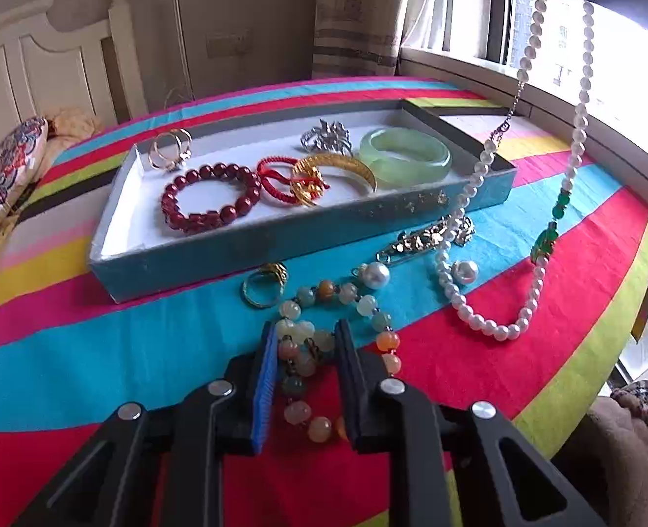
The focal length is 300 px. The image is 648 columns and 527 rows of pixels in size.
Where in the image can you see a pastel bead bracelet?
(337, 317)

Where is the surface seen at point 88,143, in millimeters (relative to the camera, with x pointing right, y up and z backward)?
(-368, 190, -343)

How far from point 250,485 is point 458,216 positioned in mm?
171

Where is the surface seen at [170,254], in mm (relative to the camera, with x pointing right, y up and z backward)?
(-73, 4, -132)

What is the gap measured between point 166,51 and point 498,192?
1083 millimetres

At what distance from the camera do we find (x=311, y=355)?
0.389ft

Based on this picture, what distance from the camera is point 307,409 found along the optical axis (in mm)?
105

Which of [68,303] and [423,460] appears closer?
[423,460]

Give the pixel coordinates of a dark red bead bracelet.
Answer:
[210, 199]

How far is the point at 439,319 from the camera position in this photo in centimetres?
13.8

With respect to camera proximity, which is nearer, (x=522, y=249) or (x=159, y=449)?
(x=159, y=449)

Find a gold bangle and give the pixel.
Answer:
(337,172)

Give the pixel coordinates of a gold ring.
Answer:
(264,280)

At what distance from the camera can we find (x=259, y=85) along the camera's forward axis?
0.993 m

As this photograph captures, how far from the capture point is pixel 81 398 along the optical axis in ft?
0.325

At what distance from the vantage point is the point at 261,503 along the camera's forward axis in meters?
0.081

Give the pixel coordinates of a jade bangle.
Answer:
[406, 157]

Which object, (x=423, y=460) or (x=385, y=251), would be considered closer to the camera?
(x=423, y=460)

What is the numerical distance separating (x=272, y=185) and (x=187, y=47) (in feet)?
3.220

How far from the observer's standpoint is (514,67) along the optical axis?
70.8 cm

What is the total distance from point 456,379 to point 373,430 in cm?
6.8

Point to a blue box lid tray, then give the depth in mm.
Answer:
(230, 253), 146 mm

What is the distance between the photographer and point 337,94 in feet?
1.344
